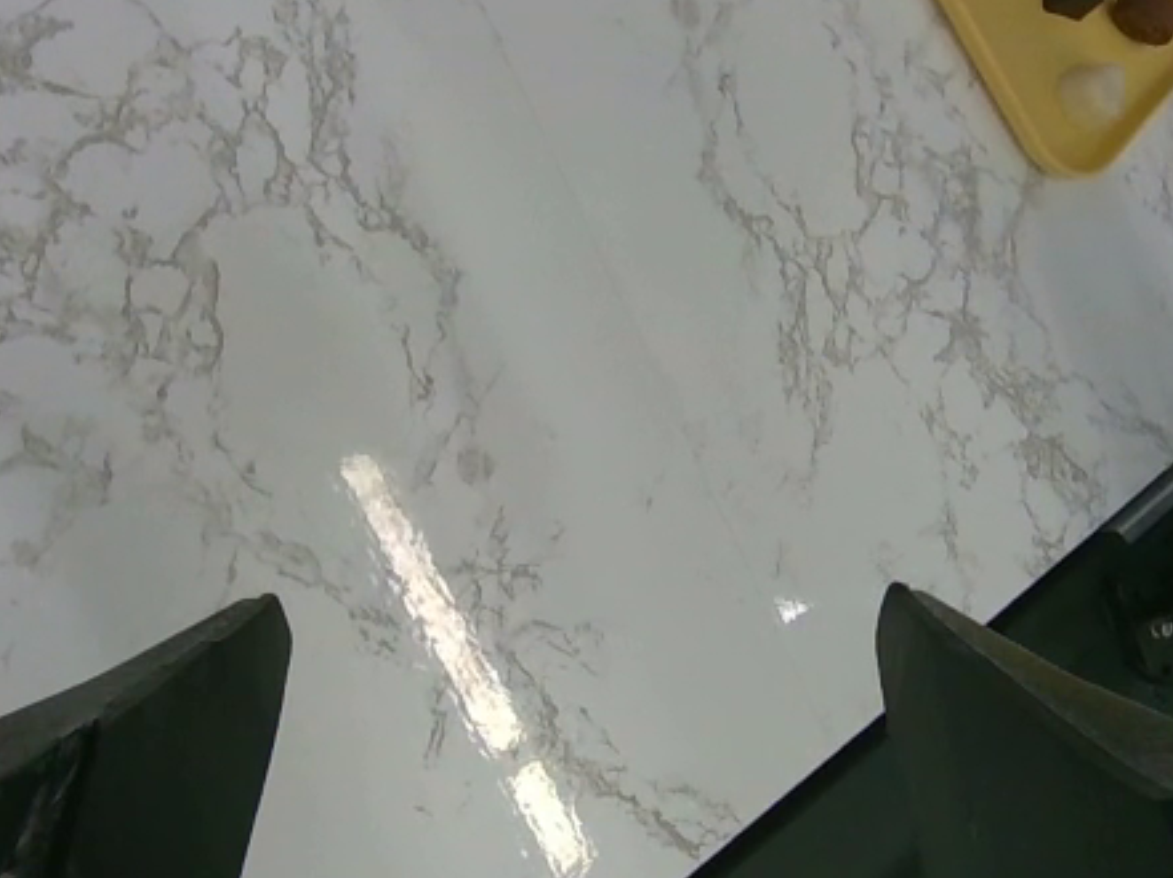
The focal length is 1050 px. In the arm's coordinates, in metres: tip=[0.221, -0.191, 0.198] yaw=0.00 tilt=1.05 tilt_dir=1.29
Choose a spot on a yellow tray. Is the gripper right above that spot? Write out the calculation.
Yellow tray: at (1017, 43)
Going straight down, the gripper lands at: (309, 604)
Gap right in the picture: about 0.311 m
Gap up in the picture: about 0.252 m
Picture right, in the arm's axes = (cos(yaw), sin(yaw)) = (cos(0.00), sin(0.00)) = (1.000, 0.000)
Picture up, in the arm's axes = (-sin(yaw), cos(yaw)) = (0.000, 1.000)
Move = gap right * picture right + gap up * picture up = 0.311 * (1.000, 0.000) + 0.252 * (0.000, 1.000) = (0.311, 0.252) m
Goal = tip + move = (0.221, -0.191) + (0.311, 0.252) = (0.532, 0.061) m
Distance to move = sqrt(0.311^2 + 0.252^2) = 0.400 m
Lined up (within 0.02 m)? 0.400 >= 0.02, so no
